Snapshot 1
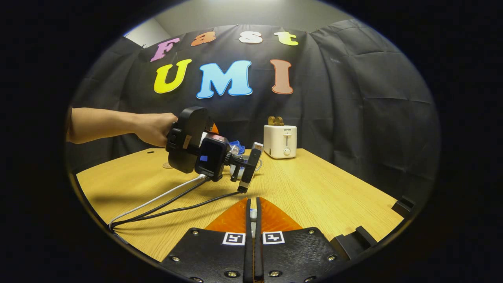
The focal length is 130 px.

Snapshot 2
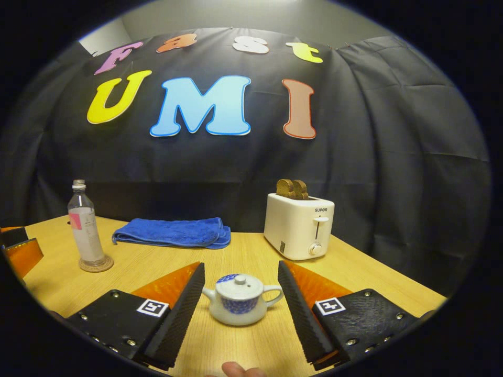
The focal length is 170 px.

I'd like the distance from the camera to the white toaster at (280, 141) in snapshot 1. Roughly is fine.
approximately 0.54 m
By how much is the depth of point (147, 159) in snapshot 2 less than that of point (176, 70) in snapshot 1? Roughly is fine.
0.13 m
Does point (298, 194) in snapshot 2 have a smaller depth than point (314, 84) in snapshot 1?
yes
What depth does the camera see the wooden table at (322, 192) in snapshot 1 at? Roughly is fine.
approximately 0.26 m
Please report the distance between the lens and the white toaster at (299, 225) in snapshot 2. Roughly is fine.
approximately 0.36 m
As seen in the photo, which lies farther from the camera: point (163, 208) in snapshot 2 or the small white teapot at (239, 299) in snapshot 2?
point (163, 208) in snapshot 2
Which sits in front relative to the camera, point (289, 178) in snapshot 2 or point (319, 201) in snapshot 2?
point (319, 201) in snapshot 2
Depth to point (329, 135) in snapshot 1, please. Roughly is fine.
approximately 0.68 m
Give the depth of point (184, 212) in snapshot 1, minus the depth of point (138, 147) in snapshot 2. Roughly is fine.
-0.29 m
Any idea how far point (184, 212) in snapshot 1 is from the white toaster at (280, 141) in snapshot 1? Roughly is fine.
approximately 0.47 m
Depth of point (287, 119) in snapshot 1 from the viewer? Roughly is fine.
approximately 0.77 m
